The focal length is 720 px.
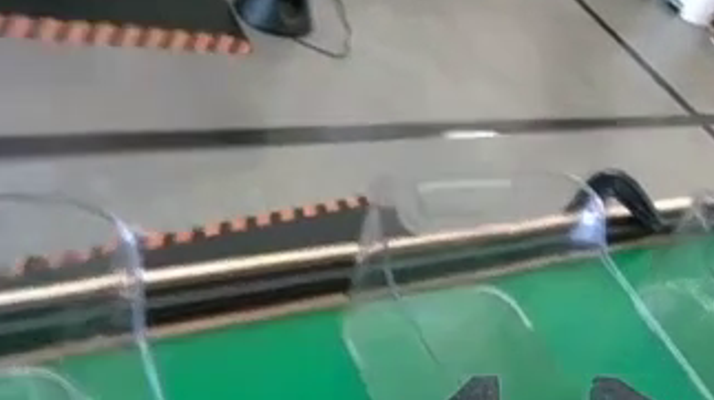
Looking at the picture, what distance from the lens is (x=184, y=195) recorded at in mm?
1732

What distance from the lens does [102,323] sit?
15.52 inches

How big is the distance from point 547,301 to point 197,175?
4.498ft

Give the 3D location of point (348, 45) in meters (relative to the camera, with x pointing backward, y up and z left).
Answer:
(-2.473, 0.504, 0.016)

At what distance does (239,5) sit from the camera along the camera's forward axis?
2408 mm

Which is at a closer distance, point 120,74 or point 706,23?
point 120,74

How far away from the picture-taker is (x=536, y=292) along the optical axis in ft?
1.728

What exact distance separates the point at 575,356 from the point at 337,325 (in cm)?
17.4

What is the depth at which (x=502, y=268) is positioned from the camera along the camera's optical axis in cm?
53.5

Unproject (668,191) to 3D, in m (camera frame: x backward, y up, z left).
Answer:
(-2.451, 0.039, -1.118)

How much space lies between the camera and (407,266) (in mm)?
493

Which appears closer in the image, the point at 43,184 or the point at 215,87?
the point at 43,184

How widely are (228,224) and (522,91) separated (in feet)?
4.544

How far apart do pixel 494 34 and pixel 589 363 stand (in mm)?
2590

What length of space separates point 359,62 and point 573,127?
80.5cm

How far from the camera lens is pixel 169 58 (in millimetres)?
2096

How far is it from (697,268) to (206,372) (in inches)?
17.60

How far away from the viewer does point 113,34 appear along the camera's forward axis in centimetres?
209.2

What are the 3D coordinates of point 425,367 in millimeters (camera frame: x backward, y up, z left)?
(-444, -106, -43)

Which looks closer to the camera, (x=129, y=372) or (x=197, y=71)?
(x=129, y=372)

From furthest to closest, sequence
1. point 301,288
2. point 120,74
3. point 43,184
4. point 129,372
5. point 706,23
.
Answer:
point 706,23 > point 120,74 > point 43,184 > point 301,288 > point 129,372

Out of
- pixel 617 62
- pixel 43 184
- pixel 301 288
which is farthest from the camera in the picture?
pixel 617 62

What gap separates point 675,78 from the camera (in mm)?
3200
